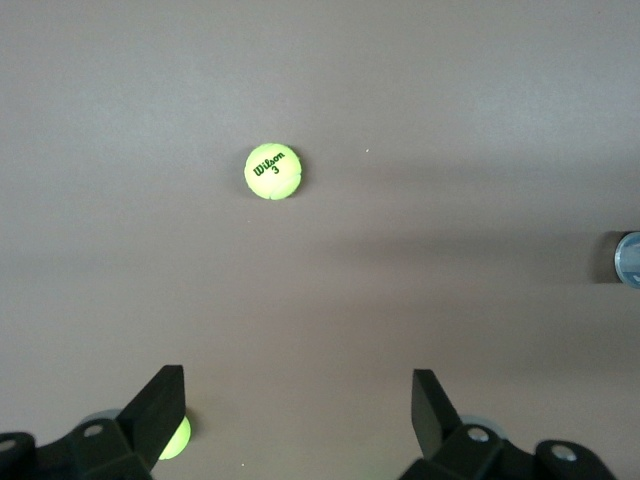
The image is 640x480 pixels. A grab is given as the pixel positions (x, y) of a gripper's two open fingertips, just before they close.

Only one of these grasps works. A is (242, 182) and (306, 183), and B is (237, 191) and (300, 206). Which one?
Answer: A

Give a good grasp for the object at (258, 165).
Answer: [[255, 138], [292, 202]]

